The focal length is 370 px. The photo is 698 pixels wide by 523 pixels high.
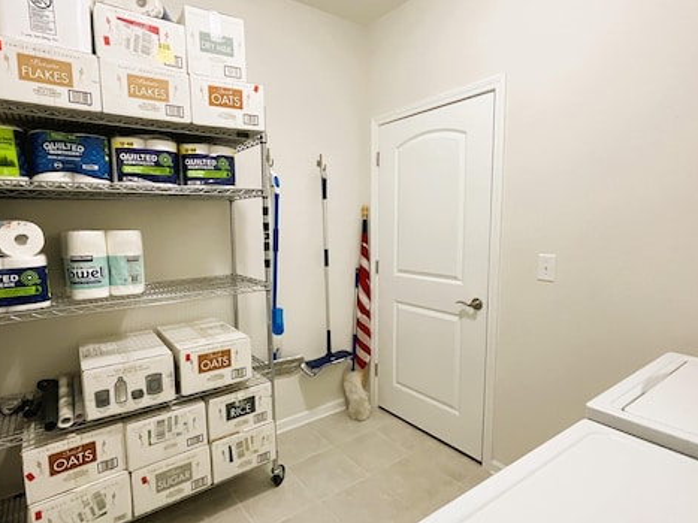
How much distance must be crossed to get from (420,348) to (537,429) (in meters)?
0.74

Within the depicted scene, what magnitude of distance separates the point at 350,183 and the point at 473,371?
1.41m

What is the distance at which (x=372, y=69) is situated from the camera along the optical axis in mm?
2565

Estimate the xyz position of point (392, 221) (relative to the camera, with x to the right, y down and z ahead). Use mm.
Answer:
(268, -259, 2490)

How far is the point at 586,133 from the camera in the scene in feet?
5.37

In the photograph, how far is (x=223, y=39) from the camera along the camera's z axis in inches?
58.6

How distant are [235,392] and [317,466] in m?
0.74

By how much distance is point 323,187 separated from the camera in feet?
7.87

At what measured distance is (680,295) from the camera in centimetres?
146

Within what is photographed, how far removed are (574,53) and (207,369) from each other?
6.68 ft

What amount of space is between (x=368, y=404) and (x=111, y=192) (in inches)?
80.4

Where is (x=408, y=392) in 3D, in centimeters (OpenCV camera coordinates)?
(38, 86, 250)

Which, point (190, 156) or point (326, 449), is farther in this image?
point (326, 449)

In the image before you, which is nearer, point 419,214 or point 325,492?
point 325,492

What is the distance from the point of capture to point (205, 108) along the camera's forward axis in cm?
147

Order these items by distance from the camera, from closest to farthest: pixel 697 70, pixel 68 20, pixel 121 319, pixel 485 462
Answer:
pixel 68 20 < pixel 697 70 < pixel 121 319 < pixel 485 462

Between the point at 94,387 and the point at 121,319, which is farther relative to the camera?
the point at 121,319

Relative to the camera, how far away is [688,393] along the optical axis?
1.11 meters

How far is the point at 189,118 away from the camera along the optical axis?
4.72 feet

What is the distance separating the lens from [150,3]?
1363 millimetres

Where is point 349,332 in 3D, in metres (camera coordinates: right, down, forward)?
(-0.02, 0.51, 2.70)

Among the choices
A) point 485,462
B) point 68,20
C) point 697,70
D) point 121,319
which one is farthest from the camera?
point 485,462

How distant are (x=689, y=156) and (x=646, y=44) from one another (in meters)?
0.44
